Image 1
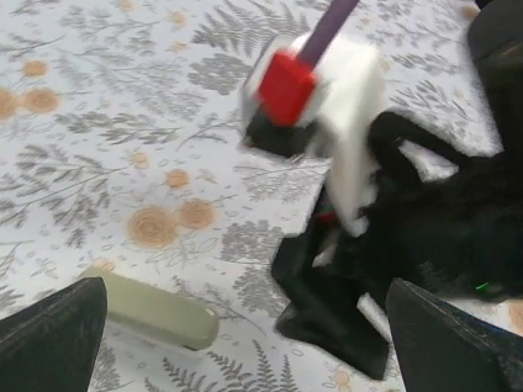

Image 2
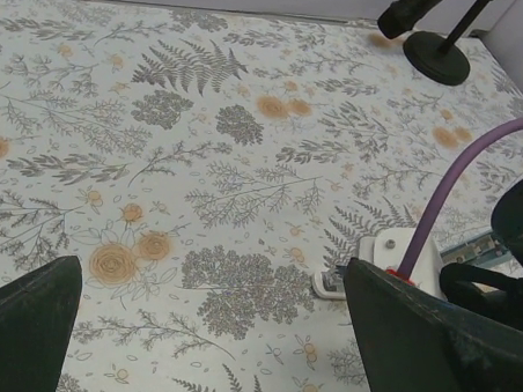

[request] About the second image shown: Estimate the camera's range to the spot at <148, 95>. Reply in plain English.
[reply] The depth is 506 mm.
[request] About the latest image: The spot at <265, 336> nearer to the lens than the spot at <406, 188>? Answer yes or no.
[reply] Yes
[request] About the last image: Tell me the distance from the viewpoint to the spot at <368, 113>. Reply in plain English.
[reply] I'd say 630 mm.
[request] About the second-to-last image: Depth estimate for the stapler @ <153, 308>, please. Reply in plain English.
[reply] Roughly 327 mm from the viewpoint.
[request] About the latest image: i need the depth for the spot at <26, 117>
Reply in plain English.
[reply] I'd say 430 mm.
